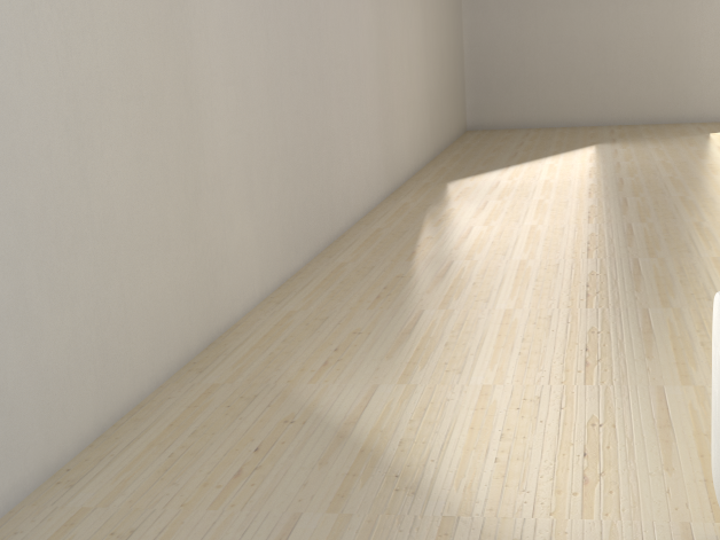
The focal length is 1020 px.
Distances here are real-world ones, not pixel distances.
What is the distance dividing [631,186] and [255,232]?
11.4ft

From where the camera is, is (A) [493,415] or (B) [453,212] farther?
(B) [453,212]

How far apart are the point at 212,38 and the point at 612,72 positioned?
8007 mm

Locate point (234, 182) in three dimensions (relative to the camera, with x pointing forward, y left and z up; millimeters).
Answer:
(4146, 504, 352)

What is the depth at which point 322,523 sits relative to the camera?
2388 mm

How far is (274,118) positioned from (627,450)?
2567 mm

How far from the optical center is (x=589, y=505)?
2.37 metres

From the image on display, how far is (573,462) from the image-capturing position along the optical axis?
2601 mm

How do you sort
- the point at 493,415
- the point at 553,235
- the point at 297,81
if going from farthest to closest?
the point at 553,235 > the point at 297,81 > the point at 493,415

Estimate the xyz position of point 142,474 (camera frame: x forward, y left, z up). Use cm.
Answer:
(275, 57, -54)

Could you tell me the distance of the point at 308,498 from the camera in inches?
99.4

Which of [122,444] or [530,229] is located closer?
[122,444]

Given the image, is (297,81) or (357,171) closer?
(297,81)

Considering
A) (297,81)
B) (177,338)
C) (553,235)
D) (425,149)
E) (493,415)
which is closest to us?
(493,415)

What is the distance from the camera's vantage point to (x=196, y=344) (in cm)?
375

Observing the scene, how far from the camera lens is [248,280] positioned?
14.1 feet

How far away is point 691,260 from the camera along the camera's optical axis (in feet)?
15.3

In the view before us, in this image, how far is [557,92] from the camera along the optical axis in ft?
36.9

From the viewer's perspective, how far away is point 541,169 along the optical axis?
26.4ft

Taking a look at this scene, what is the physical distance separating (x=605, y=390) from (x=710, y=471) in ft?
2.08

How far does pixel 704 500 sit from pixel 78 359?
5.64 ft

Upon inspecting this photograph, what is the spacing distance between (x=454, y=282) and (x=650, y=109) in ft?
24.0

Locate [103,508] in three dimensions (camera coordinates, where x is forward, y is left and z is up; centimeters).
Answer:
(256, 63, -58)
